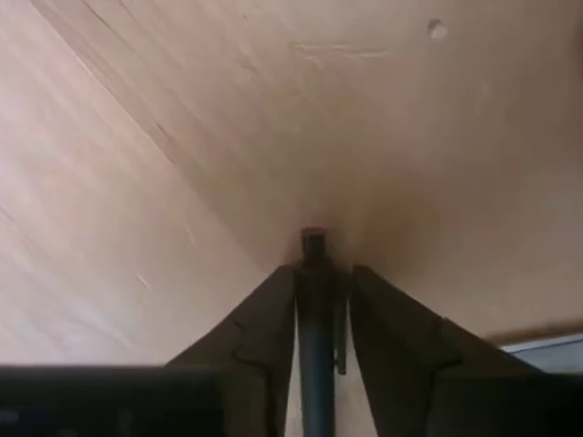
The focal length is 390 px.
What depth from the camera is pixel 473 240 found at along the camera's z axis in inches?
3.66

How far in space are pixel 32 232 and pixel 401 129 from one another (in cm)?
9.3

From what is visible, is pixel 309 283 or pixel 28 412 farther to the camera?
pixel 309 283

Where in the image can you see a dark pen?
[315,318]

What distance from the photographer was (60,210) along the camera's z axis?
9.6 centimetres

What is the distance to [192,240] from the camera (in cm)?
9.7

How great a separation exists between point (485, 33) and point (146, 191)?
8.1cm

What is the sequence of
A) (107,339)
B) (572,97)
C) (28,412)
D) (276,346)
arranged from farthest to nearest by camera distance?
(107,339), (572,97), (276,346), (28,412)

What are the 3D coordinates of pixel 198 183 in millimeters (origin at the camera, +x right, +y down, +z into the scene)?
(-22, -8, 92)

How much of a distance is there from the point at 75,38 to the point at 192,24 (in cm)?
2.6

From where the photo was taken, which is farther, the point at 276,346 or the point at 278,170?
the point at 278,170

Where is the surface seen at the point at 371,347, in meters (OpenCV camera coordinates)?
(0.016, 0.026, 0.081)

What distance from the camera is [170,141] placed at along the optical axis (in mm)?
90

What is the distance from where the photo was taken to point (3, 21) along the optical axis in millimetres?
83

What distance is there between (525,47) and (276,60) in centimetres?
5.1

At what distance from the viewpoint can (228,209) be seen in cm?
9.4

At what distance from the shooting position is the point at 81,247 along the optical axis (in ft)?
0.33

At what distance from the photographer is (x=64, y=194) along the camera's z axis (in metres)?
0.10
